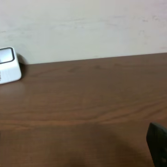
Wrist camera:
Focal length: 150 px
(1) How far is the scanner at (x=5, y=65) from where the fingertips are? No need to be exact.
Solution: 17 inches
